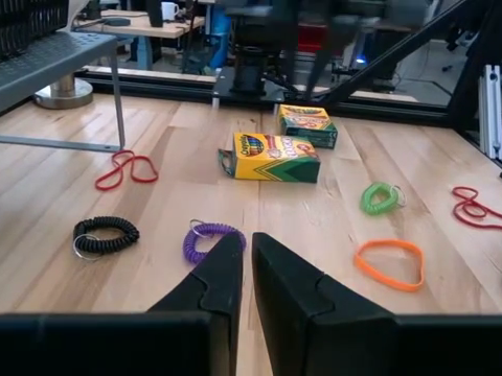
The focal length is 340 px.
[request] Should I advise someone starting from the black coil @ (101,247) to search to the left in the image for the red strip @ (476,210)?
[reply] no
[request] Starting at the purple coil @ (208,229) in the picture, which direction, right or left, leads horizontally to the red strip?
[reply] right
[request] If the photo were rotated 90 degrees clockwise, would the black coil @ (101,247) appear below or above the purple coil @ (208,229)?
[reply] above
